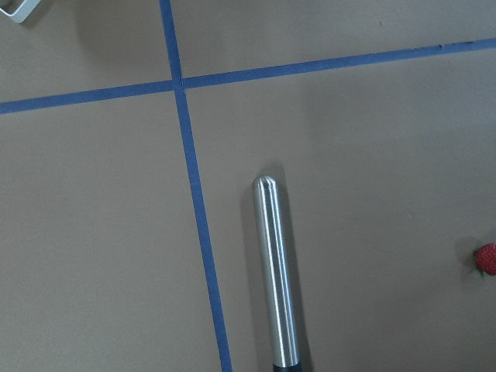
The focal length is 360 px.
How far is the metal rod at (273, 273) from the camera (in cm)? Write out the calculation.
Actual span ≈ 2.2 cm
Opposite edges: (264, 275), (287, 272)
Span in the image = √((287 - 264)² + (275 - 272)²) = 23 px
Distance = focal length × actual span / span in the image = 360 × 2.2 / 23 = 34.4 cm
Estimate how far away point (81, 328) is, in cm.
32.6
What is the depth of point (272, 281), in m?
0.333
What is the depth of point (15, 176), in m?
0.318
